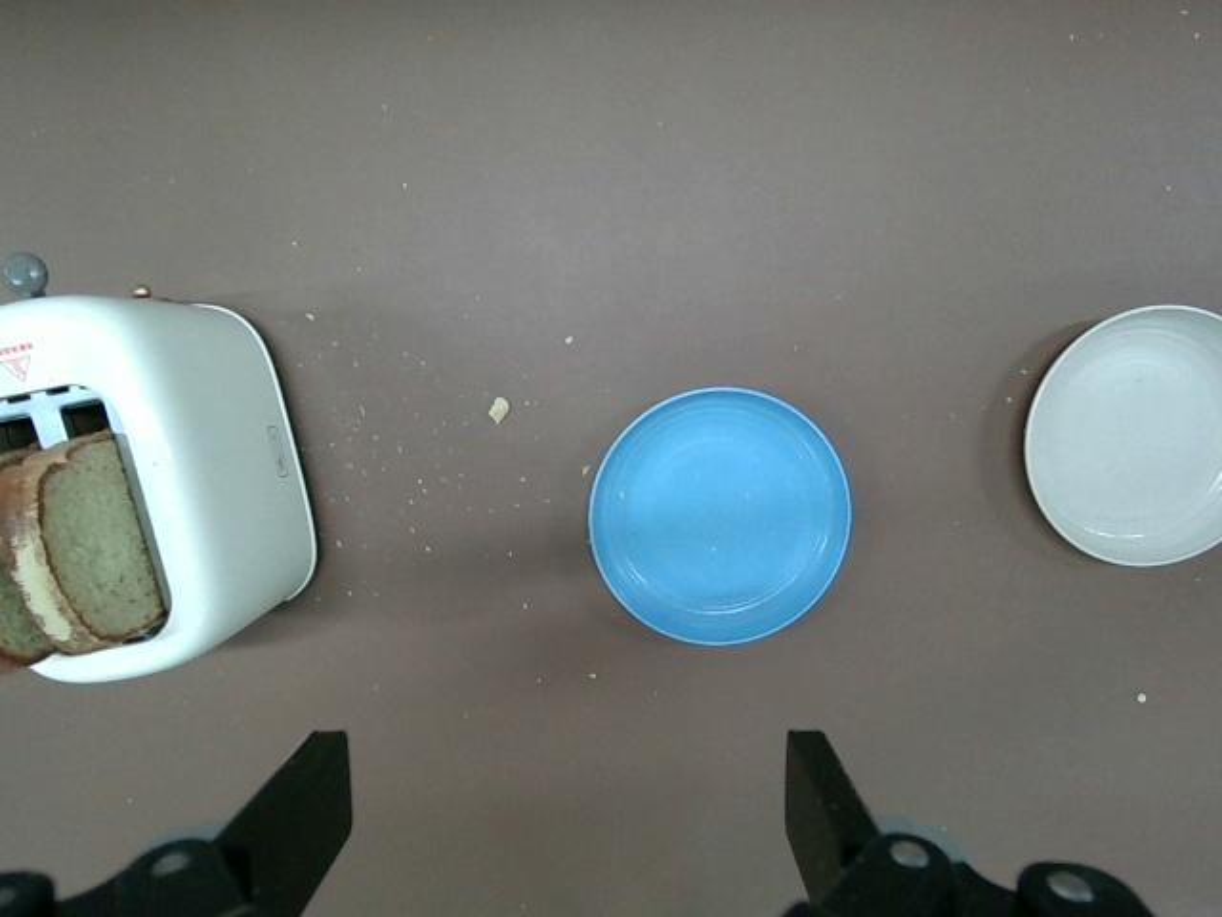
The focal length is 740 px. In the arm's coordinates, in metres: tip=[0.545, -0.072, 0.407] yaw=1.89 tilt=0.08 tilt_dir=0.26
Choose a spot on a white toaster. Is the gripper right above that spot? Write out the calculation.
White toaster: pixel (176, 373)
Spot straight below the gripper: (605, 462)
Offset right in the picture: about -0.246 m
Offset up in the picture: about 0.077 m
Picture right, in the arm's axes = (cos(yaw), sin(yaw)) = (cos(1.89), sin(1.89)) = (-0.314, 0.949)
Picture up, in the arm's axes = (-sin(yaw), cos(yaw)) = (-0.949, -0.314)
Move = offset right * picture right + offset up * picture up = -0.246 * (-0.314, 0.949) + 0.077 * (-0.949, -0.314) = (0.004, -0.258) m
New position = tip + move = (0.545, -0.072) + (0.004, -0.258) = (0.549, -0.330) m
Length of the move = sqrt(0.004^2 + (-0.258)^2) = 0.258 m
Lined up (within 0.02 m)? 0.258 >= 0.02, so no
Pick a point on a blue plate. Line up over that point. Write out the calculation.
Blue plate: pixel (718, 501)
Spot straight below the gripper: (605, 462)
Offset right in the picture: about 0.086 m
Offset up in the picture: about -0.034 m
Picture right, in the arm's axes = (cos(yaw), sin(yaw)) = (cos(1.89), sin(1.89)) = (-0.314, 0.949)
Picture up, in the arm's axes = (-sin(yaw), cos(yaw)) = (-0.949, -0.314)
Move = offset right * picture right + offset up * picture up = 0.086 * (-0.314, 0.949) + (-0.034) * (-0.949, -0.314) = (0.005, 0.092) m
New position = tip + move = (0.545, -0.072) + (0.005, 0.092) = (0.550, 0.020) m
Length of the move = sqrt(0.005^2 + 0.092^2) = 0.092 m
Lined up before moving (within 0.02 m)? 0.092 >= 0.02, so no
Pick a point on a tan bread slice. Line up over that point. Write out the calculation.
Tan bread slice: pixel (69, 524)
Spot straight below the gripper: (605, 462)
Offset right in the picture: about -0.267 m
Offset up in the picture: about 0.005 m (measured in the arm's xy plane; from this camera angle, the point appears below the landing spot)
Picture right, in the arm's axes = (cos(yaw), sin(yaw)) = (cos(1.89), sin(1.89)) = (-0.314, 0.949)
Picture up, in the arm's axes = (-sin(yaw), cos(yaw)) = (-0.949, -0.314)
Move = offset right * picture right + offset up * picture up = -0.267 * (-0.314, 0.949) + 0.005 * (-0.949, -0.314) = (0.079, -0.255) m
New position = tip + move = (0.545, -0.072) + (0.079, -0.255) = (0.624, -0.327) m
Length of the move = sqrt(0.079^2 + (-0.255)^2) = 0.267 m
Lined up before moving (within 0.02 m)? 0.267 >= 0.02, so no
